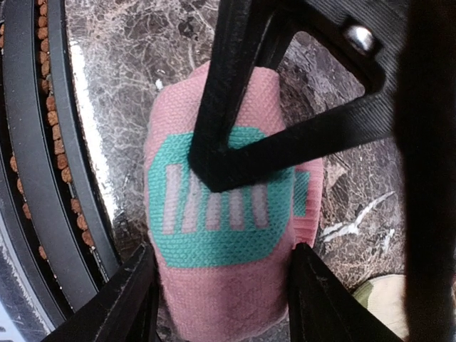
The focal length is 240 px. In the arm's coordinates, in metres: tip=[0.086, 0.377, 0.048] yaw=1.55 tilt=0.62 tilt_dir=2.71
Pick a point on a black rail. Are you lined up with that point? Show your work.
Black rail: at (43, 142)
Spot straight below the gripper: (224, 258)
Gap right in the image ~ -0.080 m
Gap up in the image ~ 0.043 m
Image right, in the arm's axes = (cos(yaw), sin(yaw)) = (cos(1.55), sin(1.55)) = (0.021, 1.000)
Image up, in the arm's axes = (-sin(yaw), cos(yaw)) = (-1.000, 0.021)
Move = gap right * image right + gap up * image up = -0.080 * (0.021, 1.000) + 0.043 * (-1.000, 0.021) = (-0.045, -0.079) m
Target = tip + move = (0.086, 0.377) + (-0.045, -0.079) = (0.041, 0.298) m
Distance to move = sqrt((-0.045)**2 + (-0.079)**2) = 0.091 m
Lined up (within 0.02 m)? 0.091 >= 0.02, so no
